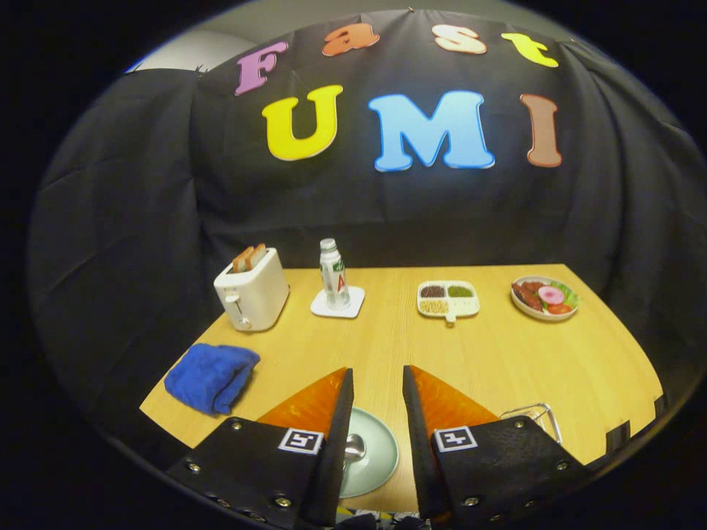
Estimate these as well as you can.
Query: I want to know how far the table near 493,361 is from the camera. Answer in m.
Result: around 0.346 m
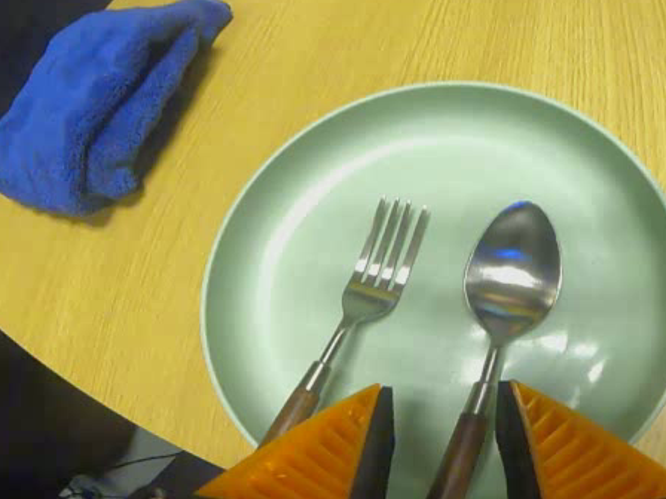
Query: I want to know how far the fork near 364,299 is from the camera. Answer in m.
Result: around 0.210 m
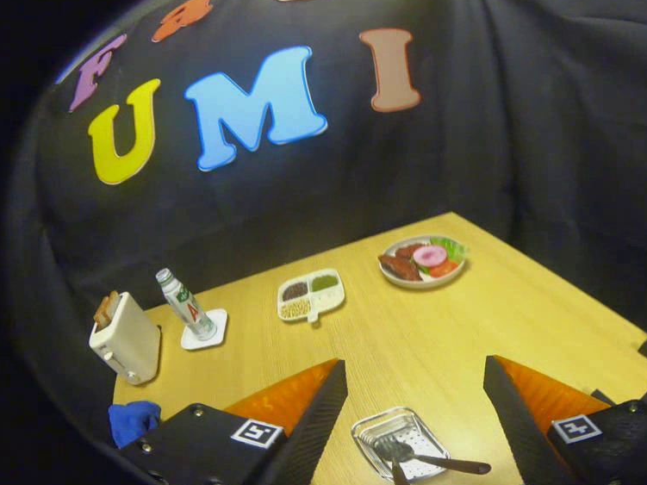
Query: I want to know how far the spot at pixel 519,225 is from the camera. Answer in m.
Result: around 0.710 m
